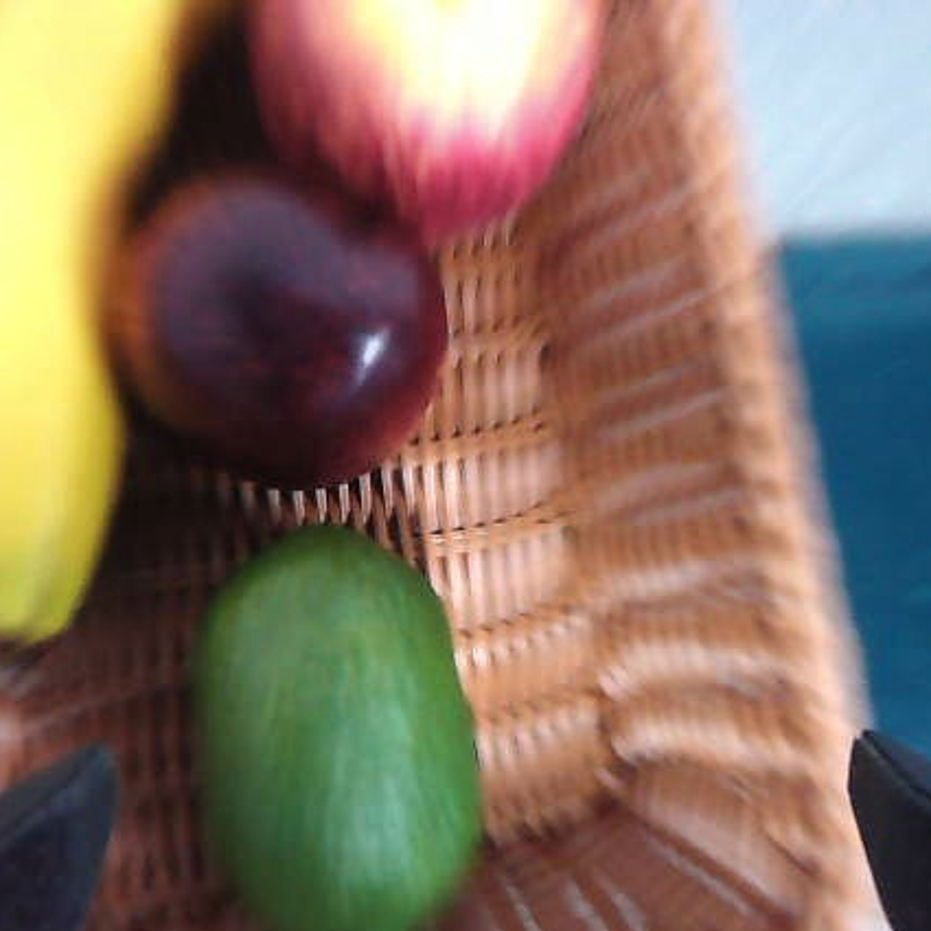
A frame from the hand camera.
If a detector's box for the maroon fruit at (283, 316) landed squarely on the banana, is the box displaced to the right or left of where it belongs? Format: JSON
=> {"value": "left"}
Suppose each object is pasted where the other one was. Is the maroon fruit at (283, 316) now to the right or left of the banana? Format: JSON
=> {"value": "left"}
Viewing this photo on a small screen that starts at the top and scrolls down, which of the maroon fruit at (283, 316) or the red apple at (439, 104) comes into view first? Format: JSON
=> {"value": "the red apple"}
